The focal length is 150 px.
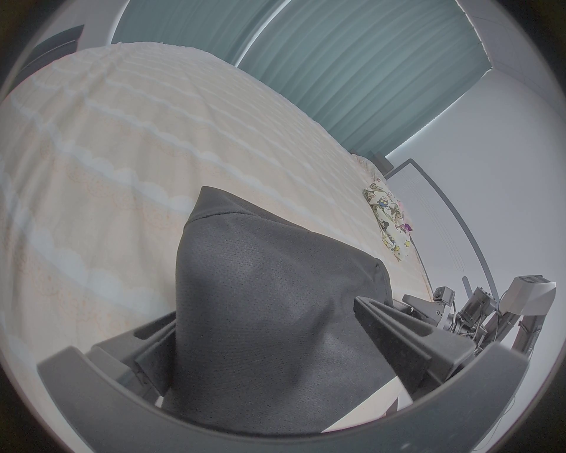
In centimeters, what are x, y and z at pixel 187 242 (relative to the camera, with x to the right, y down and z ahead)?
(-5.2, 0.9, 7.5)

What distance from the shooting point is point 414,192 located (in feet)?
3.524

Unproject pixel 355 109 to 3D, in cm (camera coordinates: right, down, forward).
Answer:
(69.7, -112.4, 115.8)

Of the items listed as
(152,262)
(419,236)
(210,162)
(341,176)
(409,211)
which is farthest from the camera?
(409,211)

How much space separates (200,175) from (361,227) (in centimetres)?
35.2

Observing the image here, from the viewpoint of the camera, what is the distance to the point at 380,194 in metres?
0.532

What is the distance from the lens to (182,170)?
0.123m

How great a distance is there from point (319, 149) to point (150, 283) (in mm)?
588

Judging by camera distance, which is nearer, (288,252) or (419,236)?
(288,252)

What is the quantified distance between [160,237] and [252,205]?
2.85 inches

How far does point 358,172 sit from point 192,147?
0.897 meters

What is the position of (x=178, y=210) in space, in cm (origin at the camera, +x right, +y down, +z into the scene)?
(-8.1, -1.2, 10.4)

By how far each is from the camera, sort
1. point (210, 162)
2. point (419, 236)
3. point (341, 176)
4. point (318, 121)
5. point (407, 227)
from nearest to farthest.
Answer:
point (210, 162)
point (341, 176)
point (407, 227)
point (419, 236)
point (318, 121)

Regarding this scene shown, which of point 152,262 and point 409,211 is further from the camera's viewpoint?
point 409,211

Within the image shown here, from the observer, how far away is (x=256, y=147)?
9.09 inches

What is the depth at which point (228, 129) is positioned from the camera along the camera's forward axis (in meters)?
0.207

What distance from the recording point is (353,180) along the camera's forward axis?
1.931 ft

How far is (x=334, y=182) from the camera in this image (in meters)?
0.391

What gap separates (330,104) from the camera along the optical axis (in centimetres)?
114.7

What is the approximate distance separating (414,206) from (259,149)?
1.414m

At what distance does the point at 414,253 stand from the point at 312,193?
116.7cm

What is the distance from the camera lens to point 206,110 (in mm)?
199

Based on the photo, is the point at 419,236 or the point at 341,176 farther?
the point at 419,236
